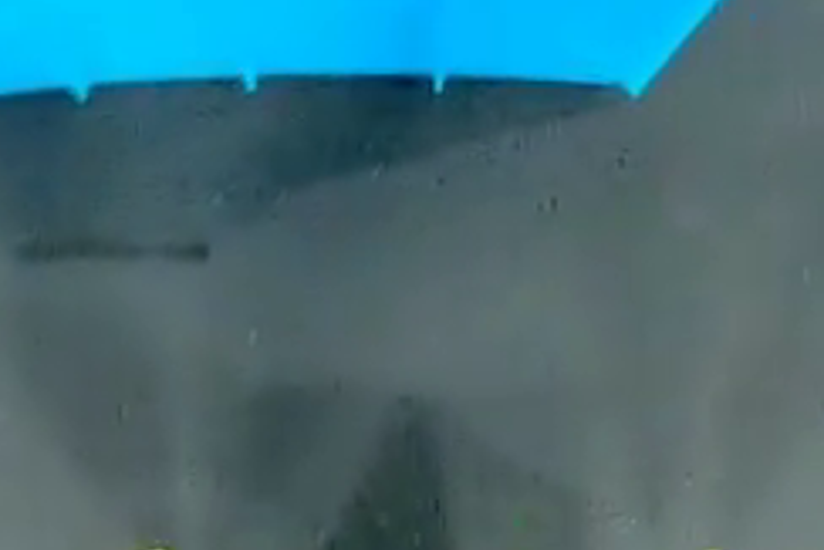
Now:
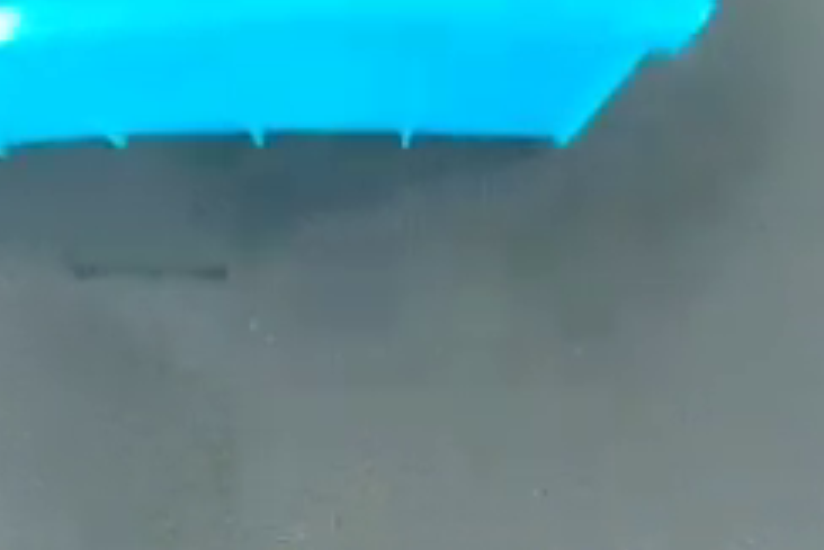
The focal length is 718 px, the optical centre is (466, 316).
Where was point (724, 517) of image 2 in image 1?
[821, 548]
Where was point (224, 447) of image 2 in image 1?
[208, 469]
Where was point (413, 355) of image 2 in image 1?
[448, 353]
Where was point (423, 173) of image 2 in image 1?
[460, 126]
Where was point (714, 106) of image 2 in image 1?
[797, 59]
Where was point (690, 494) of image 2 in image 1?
[784, 521]
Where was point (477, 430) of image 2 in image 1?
[530, 447]
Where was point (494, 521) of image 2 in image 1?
out of view
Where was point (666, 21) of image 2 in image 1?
out of view
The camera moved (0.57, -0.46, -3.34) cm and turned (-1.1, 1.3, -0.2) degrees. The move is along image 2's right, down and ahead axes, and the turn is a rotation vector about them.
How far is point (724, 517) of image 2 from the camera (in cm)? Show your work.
In image 1: (821, 548)
Lens distortion: too large to triangulate
Depth by eye ≈ 16.4 cm
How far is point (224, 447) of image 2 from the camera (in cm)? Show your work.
In image 1: (208, 469)
Lens distortion: too large to triangulate
Depth by eye ≈ 15.0 cm
